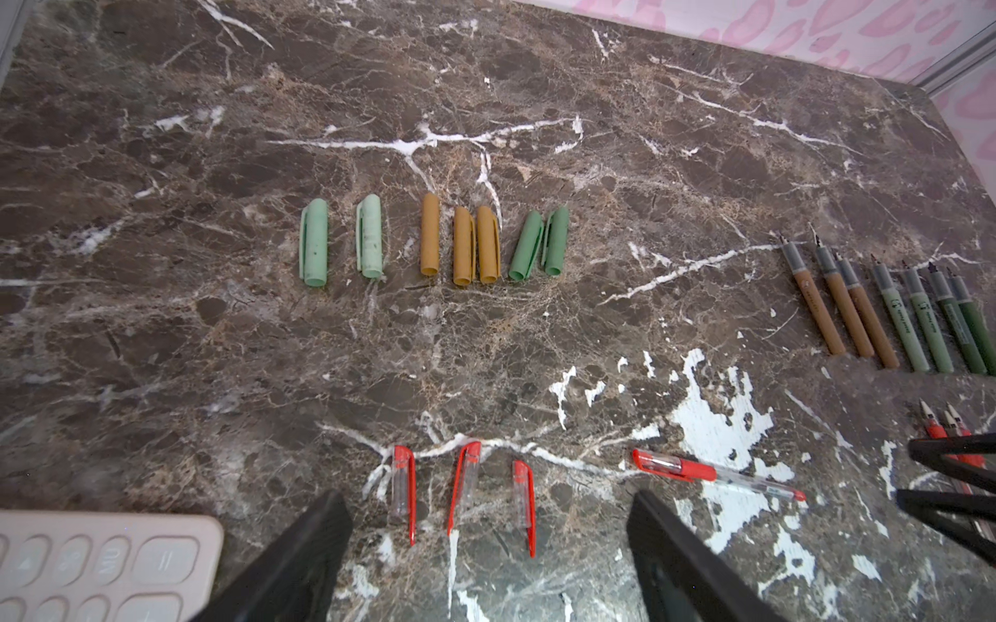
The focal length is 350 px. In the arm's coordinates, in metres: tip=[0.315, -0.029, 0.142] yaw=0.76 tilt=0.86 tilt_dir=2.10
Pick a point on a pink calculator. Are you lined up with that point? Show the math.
Pink calculator: at (107, 561)
Going straight down, the gripper lands at: (432, 476)
Gap right in the picture ~ -0.146 m
Gap up in the picture ~ -0.029 m
Picture right, in the arm's axes = (cos(yaw), sin(yaw)) = (cos(0.76), sin(0.76)) = (0.725, 0.689)
Picture up, in the arm's axes = (-sin(yaw), cos(yaw)) = (-0.689, 0.725)
Move = gap right * picture right + gap up * picture up = -0.146 * (0.725, 0.689) + (-0.029) * (-0.689, 0.725) = (-0.086, -0.122) m
Target = tip + move = (0.315, -0.029) + (-0.086, -0.122) = (0.229, -0.151) m
Length of the move = sqrt((-0.086)**2 + (-0.122)**2) = 0.149 m
Lined up (within 0.02 m)? 0.149 >= 0.02, so no
